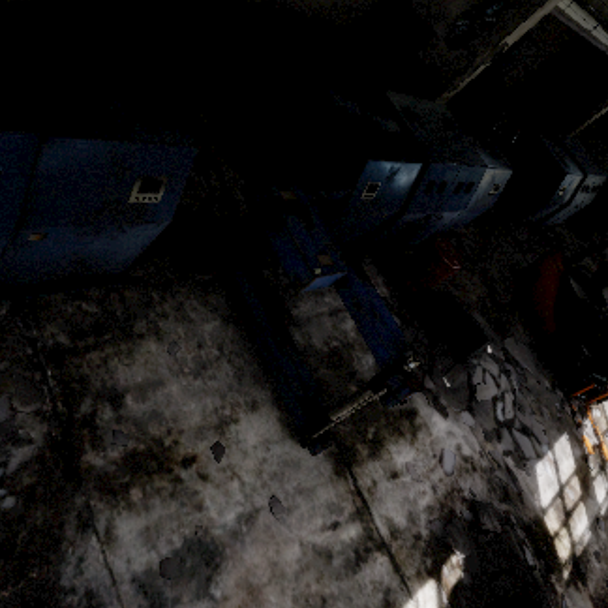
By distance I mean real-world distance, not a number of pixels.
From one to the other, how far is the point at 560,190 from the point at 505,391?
6.81 m

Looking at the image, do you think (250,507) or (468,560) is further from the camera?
(468,560)

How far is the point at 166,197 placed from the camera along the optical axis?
5.44 metres

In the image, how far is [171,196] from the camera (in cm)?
547

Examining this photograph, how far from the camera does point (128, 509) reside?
5337mm

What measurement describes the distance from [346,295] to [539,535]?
16.9 feet

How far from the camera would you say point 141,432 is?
5715mm

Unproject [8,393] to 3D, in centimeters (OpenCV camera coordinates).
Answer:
(-237, 67, 509)

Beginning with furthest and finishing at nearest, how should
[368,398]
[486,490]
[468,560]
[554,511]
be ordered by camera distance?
[554,511]
[486,490]
[468,560]
[368,398]

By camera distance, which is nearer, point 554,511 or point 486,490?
point 486,490

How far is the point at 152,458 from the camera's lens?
5674 millimetres

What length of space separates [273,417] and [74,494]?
89.1 inches

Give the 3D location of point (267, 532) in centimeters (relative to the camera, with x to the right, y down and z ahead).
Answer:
(-33, 205, 611)

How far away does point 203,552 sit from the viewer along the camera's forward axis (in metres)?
5.60

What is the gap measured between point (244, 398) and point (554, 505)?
562cm

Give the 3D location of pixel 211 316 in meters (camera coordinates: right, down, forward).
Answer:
(-1.04, 0.09, 6.89)

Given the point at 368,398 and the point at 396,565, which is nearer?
the point at 368,398

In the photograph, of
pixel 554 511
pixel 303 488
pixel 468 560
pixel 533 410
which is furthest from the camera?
pixel 533 410

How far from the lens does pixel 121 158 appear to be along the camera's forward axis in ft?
15.7

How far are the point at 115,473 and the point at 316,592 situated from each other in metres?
2.23

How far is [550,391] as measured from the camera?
37.7 ft

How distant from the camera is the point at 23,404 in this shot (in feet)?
16.9

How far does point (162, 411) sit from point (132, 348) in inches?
26.6
